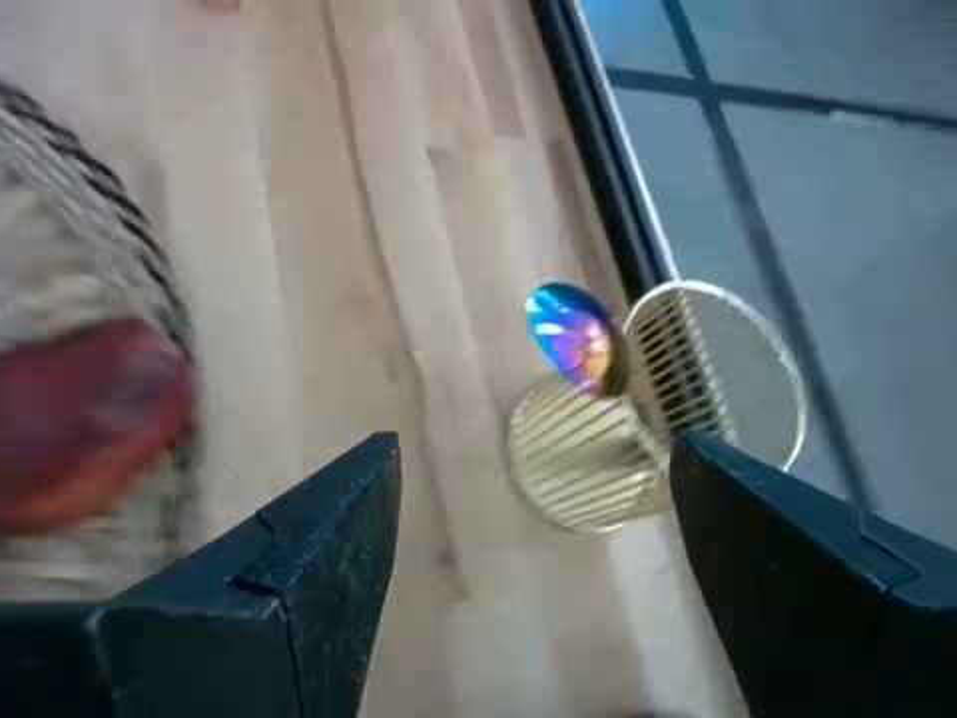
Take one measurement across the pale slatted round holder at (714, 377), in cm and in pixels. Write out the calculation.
True size ~ 12.5 cm
Opposite edges: (512, 453), (787, 353)
Size in the image = sqrt((787 - 512)**2 + (453 - 353)**2) = 293 px
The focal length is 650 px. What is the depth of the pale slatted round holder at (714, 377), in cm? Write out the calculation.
Depth = focal length * true size / size in the image = 650 * 12.5 / 293 = 27.7 cm
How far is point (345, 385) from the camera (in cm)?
29.0
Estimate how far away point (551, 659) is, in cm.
27.6
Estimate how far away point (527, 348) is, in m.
0.329
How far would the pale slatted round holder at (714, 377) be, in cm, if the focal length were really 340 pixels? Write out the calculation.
Depth = focal length * true size / size in the image = 340 * 12.5 / 293 = 14.5 cm
